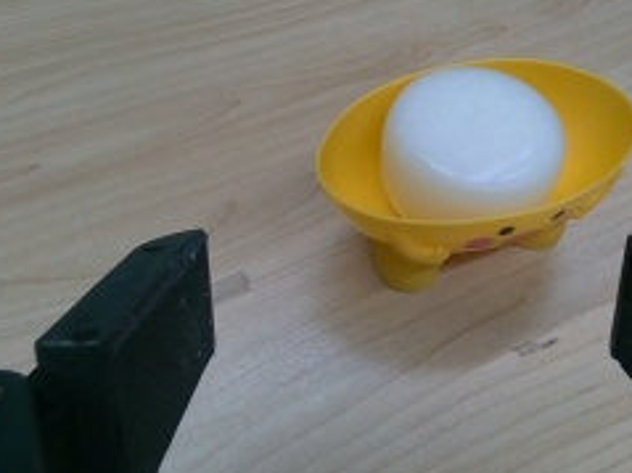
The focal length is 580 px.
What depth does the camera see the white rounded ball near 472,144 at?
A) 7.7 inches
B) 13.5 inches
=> A
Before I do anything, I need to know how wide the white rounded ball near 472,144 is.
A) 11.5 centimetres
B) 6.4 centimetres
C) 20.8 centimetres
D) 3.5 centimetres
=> B
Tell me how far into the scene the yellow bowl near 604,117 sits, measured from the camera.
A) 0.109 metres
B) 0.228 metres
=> B
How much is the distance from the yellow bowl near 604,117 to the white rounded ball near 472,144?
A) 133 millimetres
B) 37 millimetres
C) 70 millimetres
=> C
